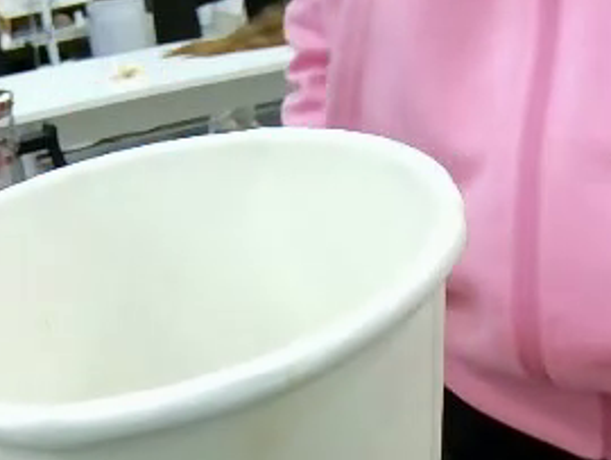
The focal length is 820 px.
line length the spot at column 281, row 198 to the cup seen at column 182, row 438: 67 mm
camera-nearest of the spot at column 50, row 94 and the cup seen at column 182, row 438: The cup seen at column 182, row 438
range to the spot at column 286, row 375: 73 mm
